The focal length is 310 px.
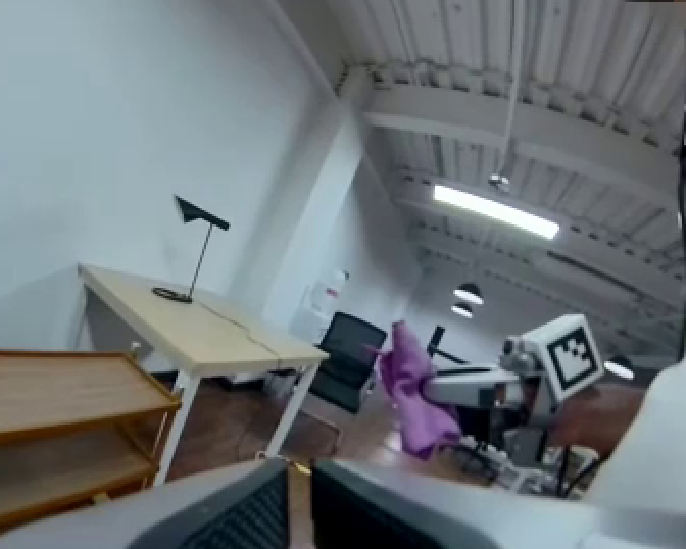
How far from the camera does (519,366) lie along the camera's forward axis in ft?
1.011

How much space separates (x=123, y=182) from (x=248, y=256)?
3.663 ft

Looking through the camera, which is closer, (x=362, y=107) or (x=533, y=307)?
(x=362, y=107)

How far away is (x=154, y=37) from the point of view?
3.588ft

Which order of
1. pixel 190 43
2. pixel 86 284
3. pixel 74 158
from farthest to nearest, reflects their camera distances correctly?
pixel 190 43, pixel 86 284, pixel 74 158

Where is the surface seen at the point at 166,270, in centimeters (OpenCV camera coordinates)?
(-100.4, -4.1, 157.9)

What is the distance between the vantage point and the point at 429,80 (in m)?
2.466

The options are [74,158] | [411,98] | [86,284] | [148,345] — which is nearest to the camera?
[74,158]

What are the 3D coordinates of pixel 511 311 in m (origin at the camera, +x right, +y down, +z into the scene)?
(3.098, 0.615, 5.476)

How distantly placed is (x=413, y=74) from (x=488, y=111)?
27.33 inches

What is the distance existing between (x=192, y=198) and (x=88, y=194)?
0.612 metres

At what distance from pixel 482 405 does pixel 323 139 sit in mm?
2476

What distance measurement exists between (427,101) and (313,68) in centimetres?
99.7

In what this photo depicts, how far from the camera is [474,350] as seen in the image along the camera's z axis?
18.052ft

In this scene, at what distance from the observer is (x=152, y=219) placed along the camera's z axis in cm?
140.9

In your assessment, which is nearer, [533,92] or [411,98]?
[533,92]

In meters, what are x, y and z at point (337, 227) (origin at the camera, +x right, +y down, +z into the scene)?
(-0.050, -0.524, 3.451)

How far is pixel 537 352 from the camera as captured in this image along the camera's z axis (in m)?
0.294

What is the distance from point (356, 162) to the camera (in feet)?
9.421

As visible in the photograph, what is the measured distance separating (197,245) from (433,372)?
175.2 centimetres

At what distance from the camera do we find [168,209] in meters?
1.488

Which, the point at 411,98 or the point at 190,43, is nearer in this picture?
the point at 190,43

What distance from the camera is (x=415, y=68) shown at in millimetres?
2390
